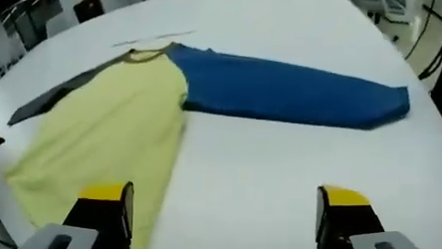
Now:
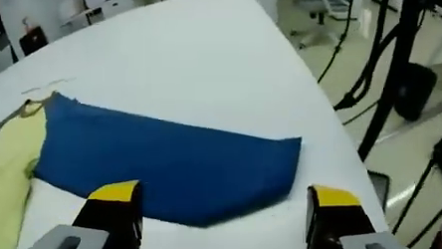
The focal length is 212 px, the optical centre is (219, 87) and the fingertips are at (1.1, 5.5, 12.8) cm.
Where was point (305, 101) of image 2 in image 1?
[398, 68]
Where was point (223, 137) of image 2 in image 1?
[344, 79]
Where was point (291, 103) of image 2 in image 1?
[390, 68]
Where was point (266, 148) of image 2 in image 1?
[380, 89]
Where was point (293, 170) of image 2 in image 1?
[403, 104]
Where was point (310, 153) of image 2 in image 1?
[412, 99]
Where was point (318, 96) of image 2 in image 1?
[407, 67]
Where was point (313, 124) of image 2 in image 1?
[409, 82]
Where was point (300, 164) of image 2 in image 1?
[406, 102]
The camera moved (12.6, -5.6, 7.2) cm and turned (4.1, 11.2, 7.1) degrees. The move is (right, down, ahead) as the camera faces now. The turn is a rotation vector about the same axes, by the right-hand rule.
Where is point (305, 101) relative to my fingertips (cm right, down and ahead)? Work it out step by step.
In image 1: (398, 68)
Lens distortion: too large to triangulate
Depth by eye ≈ 22.0 cm
Right of the camera ≈ 9.5 cm
Down from the camera ≈ 1.5 cm
Offset = (right, down, depth) − fingertips = (9.5, 1.5, 22.0) − (1.1, 5.5, 12.8) = (8.4, -4.0, 9.2) cm
Is that point where the fingertips would close? no
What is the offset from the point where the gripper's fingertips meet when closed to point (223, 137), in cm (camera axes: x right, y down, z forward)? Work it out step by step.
In image 1: (344, 79)
Lens distortion: too large to triangulate
Depth by eye ≈ 19.2 cm
Right of the camera ≈ 0.4 cm
Down from the camera ≈ 4.7 cm
Offset = (right, down, depth) − fingertips = (0.4, 4.7, 19.2) − (1.1, 5.5, 12.8) = (-0.7, -0.8, 6.4) cm
Is that point where the fingertips would close? no
